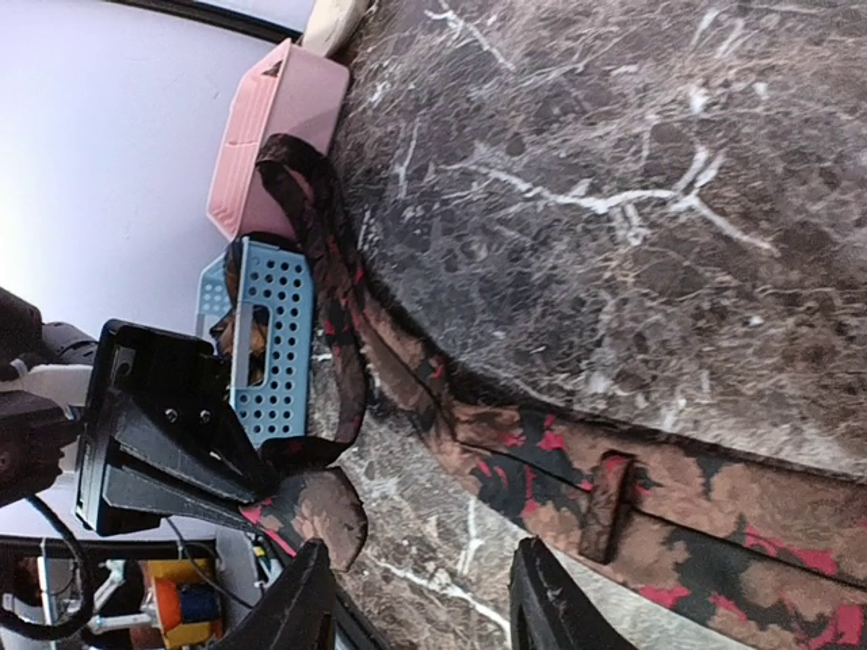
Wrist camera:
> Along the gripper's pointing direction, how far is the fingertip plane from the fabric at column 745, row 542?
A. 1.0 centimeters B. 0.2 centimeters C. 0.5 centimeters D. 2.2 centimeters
D. 2.2 centimeters
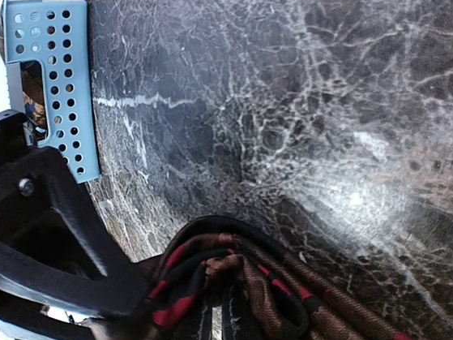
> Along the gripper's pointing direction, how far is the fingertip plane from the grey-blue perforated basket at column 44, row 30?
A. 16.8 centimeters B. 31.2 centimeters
A. 16.8 centimeters
